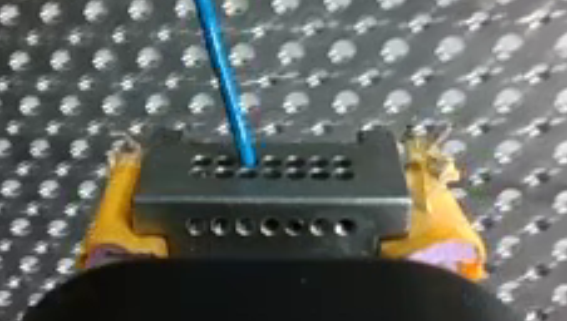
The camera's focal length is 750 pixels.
1. Let me know whether the surface at (555, 201) is farther from the camera than 640 mm.
(a) No
(b) Yes
a
2. What's the camera's distance to the grey connector located at (272, 201)?
(a) 447 mm
(b) 229 mm
(c) 873 mm
(d) 117 mm
d
3. Which is farther out, the surface at (367, 6) or the surface at (121, 224)?
(a) the surface at (367, 6)
(b) the surface at (121, 224)
a
4. How far is the surface at (430, 104) from where the picture was taken?
(a) 169 mm
(b) 100 mm
(c) 285 mm
c
5. Does the surface at (6, 53) fall at a range of less than 600 mm from the camera?
(a) No
(b) Yes
b
6. Tell me the distance between the camera and the surface at (28, 114).
(a) 203 mm
(b) 331 mm
b
7. At what distance from the camera does the surface at (442, 236) appear?
(a) 119 mm
(b) 64 mm
a
